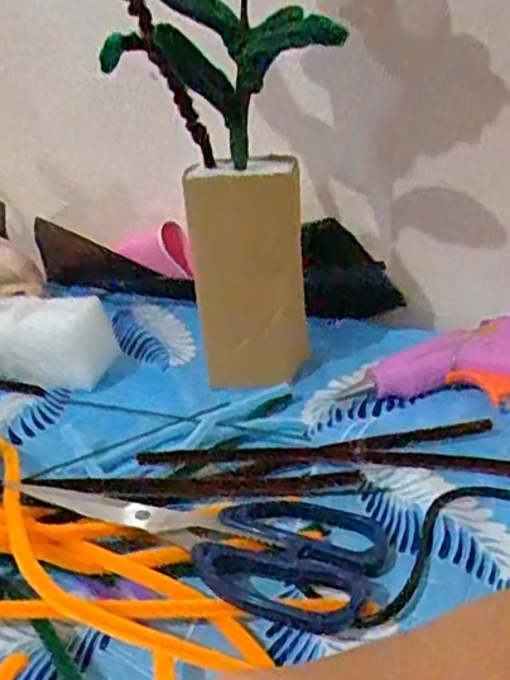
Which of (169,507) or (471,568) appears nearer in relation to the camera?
(471,568)

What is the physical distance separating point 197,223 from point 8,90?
365mm

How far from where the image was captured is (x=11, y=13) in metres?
0.654

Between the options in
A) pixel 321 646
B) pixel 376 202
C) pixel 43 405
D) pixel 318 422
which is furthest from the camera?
pixel 376 202

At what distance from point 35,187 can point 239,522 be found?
1.719ft

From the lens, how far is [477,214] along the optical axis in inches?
19.89

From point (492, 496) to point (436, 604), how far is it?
0.239 ft

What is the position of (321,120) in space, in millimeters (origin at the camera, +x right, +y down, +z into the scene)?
(46, -152, 534)

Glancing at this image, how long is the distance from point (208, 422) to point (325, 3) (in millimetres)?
298

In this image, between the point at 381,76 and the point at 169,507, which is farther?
the point at 381,76

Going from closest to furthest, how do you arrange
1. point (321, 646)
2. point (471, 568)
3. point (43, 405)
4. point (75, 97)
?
point (321, 646) < point (471, 568) < point (43, 405) < point (75, 97)

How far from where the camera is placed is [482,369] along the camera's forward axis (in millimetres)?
426

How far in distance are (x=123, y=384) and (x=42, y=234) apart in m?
0.224

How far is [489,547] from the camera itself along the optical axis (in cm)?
31.5

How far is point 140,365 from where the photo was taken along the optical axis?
51.9 cm

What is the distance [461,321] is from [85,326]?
10.62 inches

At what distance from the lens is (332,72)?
517 mm

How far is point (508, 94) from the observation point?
1.611ft

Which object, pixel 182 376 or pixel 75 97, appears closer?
pixel 182 376

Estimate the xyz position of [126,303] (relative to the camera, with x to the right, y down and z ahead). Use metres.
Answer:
(-0.110, -0.030, 0.637)

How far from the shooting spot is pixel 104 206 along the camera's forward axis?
2.329ft

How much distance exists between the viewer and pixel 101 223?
729 mm

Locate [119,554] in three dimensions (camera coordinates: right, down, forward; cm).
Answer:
(-6.0, 9.4, 31.7)
